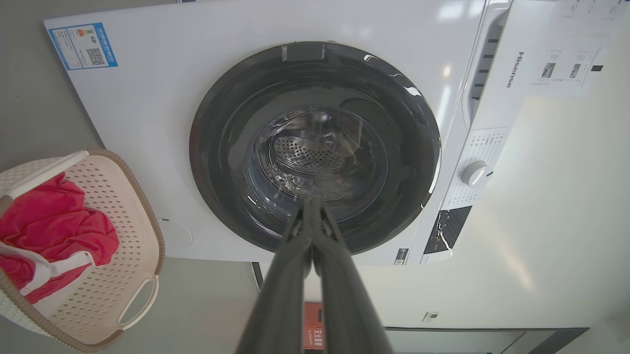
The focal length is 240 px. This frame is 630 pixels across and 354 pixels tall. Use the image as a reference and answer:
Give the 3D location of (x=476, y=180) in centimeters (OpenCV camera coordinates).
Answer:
(35.7, -1.9, 52.6)

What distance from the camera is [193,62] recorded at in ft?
1.388

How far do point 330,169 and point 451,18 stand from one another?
1.165 feet

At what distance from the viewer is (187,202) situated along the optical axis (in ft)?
2.000

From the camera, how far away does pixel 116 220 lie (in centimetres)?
51.4

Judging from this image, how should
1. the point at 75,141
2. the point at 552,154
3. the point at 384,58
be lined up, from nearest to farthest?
the point at 384,58, the point at 75,141, the point at 552,154

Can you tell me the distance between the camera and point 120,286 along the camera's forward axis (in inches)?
19.18

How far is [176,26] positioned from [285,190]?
1.286 feet

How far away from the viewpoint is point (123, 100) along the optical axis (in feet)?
1.548

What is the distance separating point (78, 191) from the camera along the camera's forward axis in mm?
461

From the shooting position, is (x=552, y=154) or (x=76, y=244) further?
(x=552, y=154)

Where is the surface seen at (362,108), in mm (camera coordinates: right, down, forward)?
(90, -150, 450)

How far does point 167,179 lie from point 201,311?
694mm

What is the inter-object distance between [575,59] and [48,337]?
3.667 ft

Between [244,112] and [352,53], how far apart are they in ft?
0.710

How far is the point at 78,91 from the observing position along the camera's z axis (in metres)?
0.468

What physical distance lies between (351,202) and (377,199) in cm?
6.9

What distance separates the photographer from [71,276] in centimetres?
39.8

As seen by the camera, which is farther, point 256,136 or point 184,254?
point 184,254

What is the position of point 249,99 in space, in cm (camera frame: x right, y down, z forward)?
(-11.6, -16.2, 43.5)

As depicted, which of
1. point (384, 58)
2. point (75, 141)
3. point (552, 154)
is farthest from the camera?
point (552, 154)

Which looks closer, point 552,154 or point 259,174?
point 259,174

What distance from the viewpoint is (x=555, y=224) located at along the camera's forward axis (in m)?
0.881
